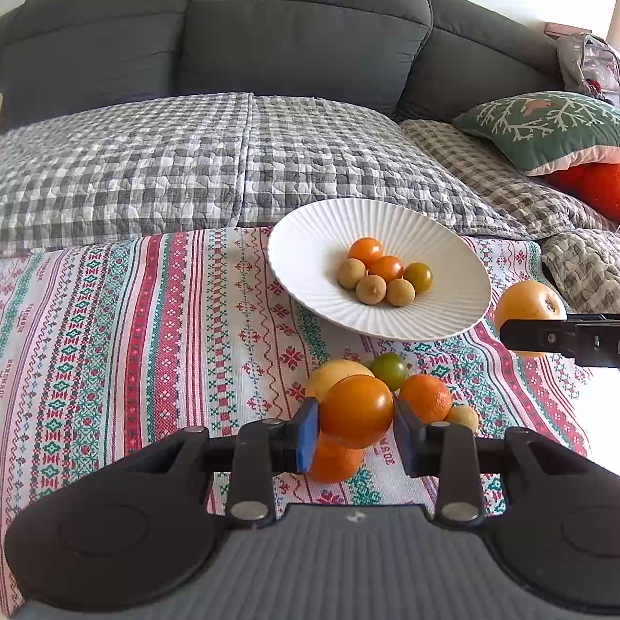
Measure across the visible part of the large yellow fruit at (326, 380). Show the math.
Physical size: about 4.1 cm
Edges: (305, 391), (360, 363)
Size in the image = sqrt((360 - 305)^2 + (391 - 363)^2) = 62 px
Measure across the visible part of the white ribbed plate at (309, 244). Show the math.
Physical size: about 20.6 cm
Edges: (269, 240), (489, 299)
Size in the image = sqrt((489 - 269)^2 + (299 - 240)^2) = 228 px
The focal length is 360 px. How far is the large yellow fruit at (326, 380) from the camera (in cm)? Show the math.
Depth = focal length * physical size / size in the image = 360 * 4.1 / 62 = 23.8 cm
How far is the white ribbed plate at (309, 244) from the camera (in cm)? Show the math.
Depth = focal length * physical size / size in the image = 360 * 20.6 / 228 = 32.5 cm
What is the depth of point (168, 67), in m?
0.591
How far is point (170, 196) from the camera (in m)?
0.332
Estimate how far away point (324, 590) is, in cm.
4.2
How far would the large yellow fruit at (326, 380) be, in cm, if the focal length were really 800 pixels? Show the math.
Depth = focal length * physical size / size in the image = 800 * 4.1 / 62 = 52.9 cm
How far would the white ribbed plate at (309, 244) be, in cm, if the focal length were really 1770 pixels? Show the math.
Depth = focal length * physical size / size in the image = 1770 * 20.6 / 228 = 159.9 cm
